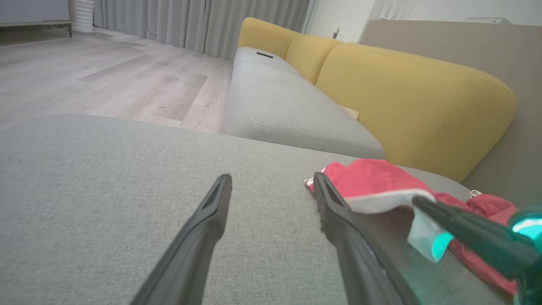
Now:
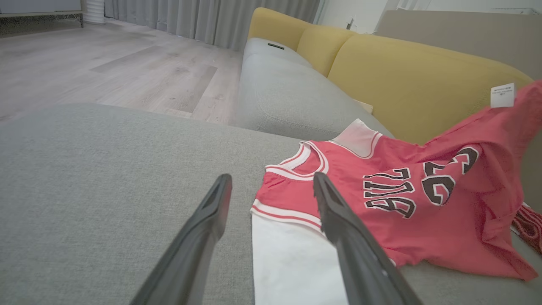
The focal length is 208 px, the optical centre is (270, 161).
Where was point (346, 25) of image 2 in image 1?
[332, 34]
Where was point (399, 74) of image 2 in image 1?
[382, 81]
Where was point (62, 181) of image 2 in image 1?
[51, 190]
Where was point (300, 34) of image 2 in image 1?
[288, 43]
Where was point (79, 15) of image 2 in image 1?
[68, 25]
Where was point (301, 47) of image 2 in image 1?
[290, 56]
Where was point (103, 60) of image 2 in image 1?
[92, 70]
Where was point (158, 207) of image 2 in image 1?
[144, 212]
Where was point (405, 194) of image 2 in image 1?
moved
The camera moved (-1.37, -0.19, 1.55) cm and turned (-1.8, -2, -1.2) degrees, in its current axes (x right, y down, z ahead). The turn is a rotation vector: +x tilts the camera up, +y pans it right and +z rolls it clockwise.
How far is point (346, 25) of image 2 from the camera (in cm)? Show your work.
In image 1: (332, 34)
Lens distortion: small
Without the rotation = (332, 34) rotated by (1.8, 2, 1.2) degrees = (344, 25)
Shift in x = 344 - 346 = -2 px, too small to triangulate
Depth by eye ~ 209.6 cm
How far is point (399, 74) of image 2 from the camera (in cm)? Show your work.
In image 1: (382, 81)
Lens distortion: small
Without the rotation = (382, 81) rotated by (1.8, 2, 1.2) degrees = (395, 74)
Shift in x = 395 - 399 = -4 px, too small to triangulate
Depth by eye ~ 87.4 cm
